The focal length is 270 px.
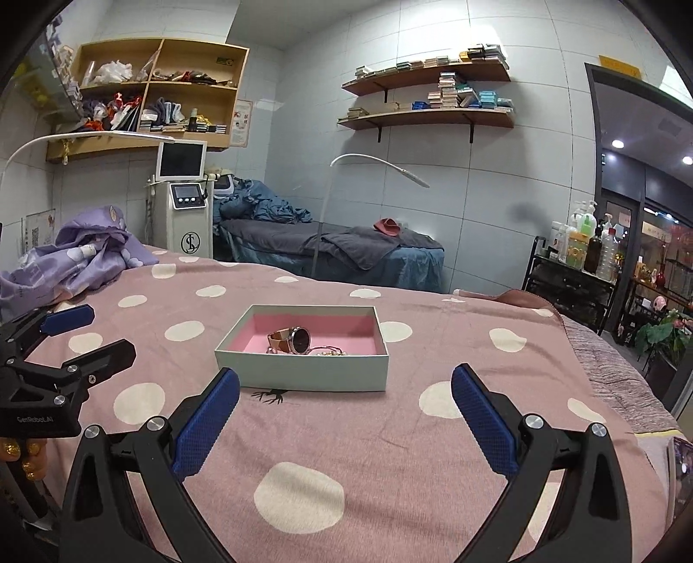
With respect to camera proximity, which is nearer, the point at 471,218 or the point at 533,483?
the point at 533,483

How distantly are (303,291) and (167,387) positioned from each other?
15.09 inches

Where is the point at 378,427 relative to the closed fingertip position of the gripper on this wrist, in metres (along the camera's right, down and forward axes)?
(0.030, 0.094, 0.102)

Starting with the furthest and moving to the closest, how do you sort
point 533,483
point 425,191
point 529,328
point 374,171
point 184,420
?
point 374,171, point 425,191, point 529,328, point 184,420, point 533,483

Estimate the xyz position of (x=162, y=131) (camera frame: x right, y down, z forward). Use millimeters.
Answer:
(-1220, -1066, 1208)

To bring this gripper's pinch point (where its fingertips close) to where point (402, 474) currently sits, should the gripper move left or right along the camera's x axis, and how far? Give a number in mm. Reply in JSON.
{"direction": "right", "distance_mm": 44}

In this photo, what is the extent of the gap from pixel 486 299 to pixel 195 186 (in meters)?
1.673

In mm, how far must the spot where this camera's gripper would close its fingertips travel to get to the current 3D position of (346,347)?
261

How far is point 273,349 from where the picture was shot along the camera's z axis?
0.364 m

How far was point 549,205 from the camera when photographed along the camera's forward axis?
3.226 feet

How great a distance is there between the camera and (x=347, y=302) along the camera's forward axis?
1.778 feet

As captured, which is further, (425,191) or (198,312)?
(425,191)

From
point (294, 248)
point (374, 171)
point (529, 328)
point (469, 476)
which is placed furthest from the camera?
point (374, 171)

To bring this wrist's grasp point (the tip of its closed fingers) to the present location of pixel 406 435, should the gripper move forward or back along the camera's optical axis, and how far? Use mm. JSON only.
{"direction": "forward", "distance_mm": 89}

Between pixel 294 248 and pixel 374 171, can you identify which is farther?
pixel 374 171

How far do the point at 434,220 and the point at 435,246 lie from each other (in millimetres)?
279

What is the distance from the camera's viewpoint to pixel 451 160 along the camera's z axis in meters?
1.323

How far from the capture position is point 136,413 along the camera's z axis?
190 mm

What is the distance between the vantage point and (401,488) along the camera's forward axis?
15.7cm

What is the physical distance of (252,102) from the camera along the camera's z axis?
234.6cm

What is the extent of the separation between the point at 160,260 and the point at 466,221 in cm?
145.5

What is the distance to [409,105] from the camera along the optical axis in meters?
1.314

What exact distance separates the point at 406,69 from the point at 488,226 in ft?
3.506

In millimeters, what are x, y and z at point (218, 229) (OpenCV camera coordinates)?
(-1005, -488, 1884)

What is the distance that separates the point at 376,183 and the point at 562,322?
1568mm

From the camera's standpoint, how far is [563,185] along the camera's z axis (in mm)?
900

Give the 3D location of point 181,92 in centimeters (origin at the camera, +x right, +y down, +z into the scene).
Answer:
(-118.0, -143.2, 121.6)
